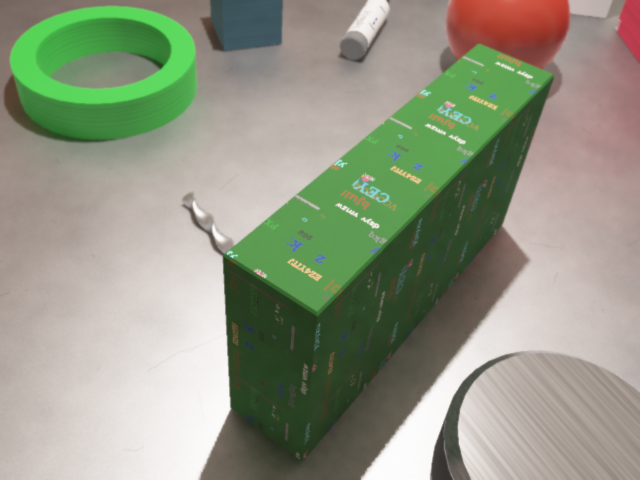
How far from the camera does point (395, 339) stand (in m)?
0.299

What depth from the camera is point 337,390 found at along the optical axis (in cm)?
26.4

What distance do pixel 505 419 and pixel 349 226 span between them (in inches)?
3.49

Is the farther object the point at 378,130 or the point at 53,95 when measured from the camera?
the point at 53,95

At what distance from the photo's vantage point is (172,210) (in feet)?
1.188

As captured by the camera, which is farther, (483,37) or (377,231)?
(483,37)

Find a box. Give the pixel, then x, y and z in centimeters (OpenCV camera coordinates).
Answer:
(374, 246), at (1.7, 0.2, 22.8)

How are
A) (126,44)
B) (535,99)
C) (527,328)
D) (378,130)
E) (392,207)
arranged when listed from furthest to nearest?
(126,44)
(527,328)
(535,99)
(378,130)
(392,207)

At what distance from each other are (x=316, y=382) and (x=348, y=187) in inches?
2.62

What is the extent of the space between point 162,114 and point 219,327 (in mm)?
147

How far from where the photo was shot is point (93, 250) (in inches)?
13.39

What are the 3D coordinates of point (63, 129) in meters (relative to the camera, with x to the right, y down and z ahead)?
(-0.140, -0.060, 0.394)

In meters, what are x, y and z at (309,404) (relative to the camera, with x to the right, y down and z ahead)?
(-0.004, 0.056, 0.243)

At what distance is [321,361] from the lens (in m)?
0.231

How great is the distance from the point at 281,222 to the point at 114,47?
277mm

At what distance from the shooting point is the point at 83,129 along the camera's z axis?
15.41 inches

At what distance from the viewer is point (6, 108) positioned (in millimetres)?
411

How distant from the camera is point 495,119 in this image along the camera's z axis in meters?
0.279
